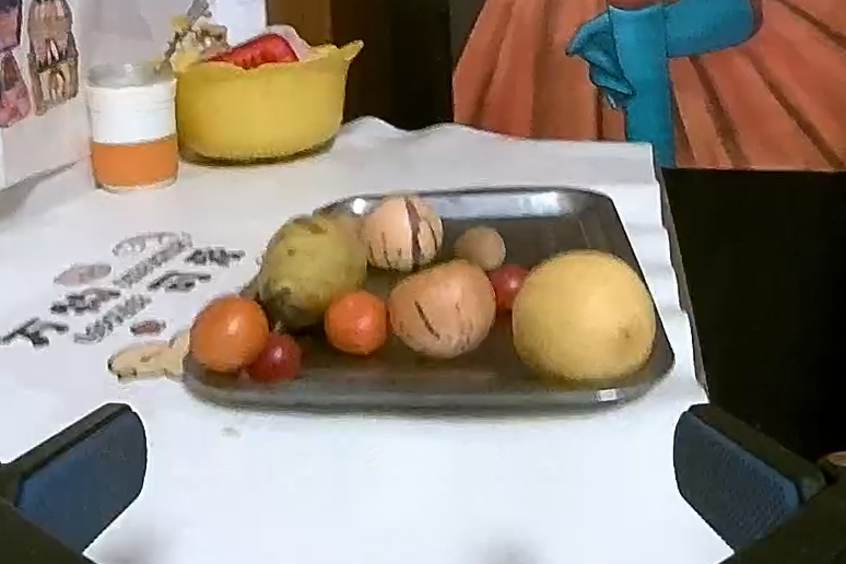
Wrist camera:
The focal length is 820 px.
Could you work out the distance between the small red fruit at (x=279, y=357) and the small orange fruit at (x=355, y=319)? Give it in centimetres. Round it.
Approximately 4 centimetres
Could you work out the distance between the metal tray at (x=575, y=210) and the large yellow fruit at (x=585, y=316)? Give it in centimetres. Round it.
Approximately 26 centimetres
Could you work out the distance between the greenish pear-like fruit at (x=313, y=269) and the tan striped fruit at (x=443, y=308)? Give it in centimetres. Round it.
Approximately 7 centimetres
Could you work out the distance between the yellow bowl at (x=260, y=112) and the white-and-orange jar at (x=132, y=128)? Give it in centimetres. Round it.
Approximately 12 centimetres
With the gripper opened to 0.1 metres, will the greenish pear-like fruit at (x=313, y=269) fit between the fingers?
Yes
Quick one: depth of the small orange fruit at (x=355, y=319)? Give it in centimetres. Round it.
Approximately 36 centimetres
